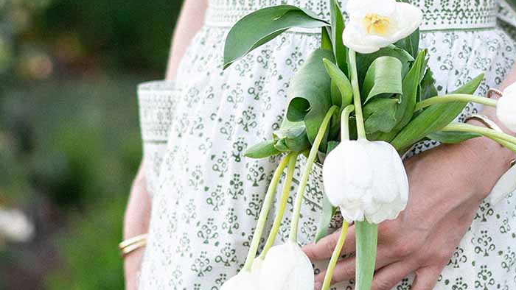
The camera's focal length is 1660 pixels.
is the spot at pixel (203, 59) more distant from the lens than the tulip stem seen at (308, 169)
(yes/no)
Yes.

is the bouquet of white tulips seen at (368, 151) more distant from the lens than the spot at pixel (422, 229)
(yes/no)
No.

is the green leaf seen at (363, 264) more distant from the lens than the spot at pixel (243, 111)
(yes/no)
No.

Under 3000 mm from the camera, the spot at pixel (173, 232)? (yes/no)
Yes.

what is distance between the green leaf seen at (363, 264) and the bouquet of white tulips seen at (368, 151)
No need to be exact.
Approximately 0.10 m.

